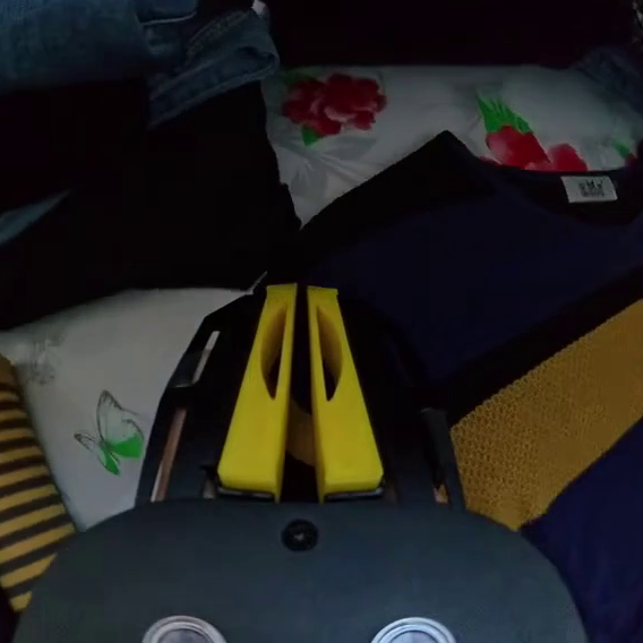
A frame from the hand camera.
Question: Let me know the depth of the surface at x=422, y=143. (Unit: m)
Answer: 0.195

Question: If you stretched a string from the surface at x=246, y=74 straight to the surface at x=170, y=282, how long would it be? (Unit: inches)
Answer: 6.0

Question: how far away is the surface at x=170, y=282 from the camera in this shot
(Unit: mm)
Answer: 181

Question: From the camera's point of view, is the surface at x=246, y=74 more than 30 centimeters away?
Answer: No

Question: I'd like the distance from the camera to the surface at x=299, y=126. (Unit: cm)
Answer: 20.3

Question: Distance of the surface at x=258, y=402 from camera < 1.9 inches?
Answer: No

